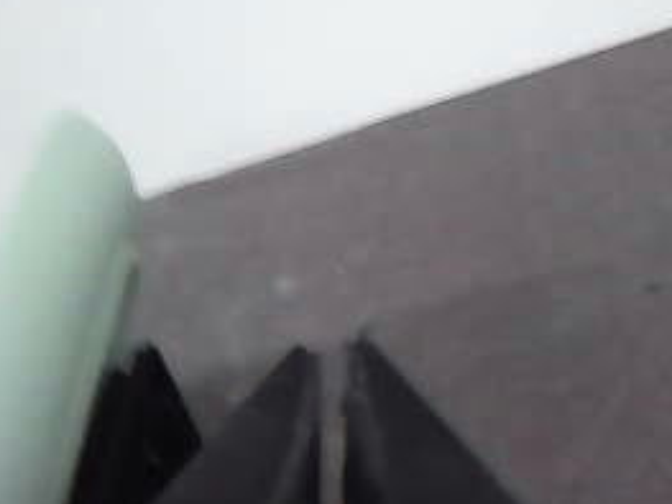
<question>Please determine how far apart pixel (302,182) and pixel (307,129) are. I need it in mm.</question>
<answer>36 mm</answer>
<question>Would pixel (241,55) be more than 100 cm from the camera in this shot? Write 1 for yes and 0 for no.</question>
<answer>0</answer>
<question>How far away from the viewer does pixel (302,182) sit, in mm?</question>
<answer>730 mm</answer>
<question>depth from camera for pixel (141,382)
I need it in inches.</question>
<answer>16.2 in</answer>
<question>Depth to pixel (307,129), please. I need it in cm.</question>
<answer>73.7 cm</answer>
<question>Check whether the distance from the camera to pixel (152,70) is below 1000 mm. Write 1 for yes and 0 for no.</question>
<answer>1</answer>
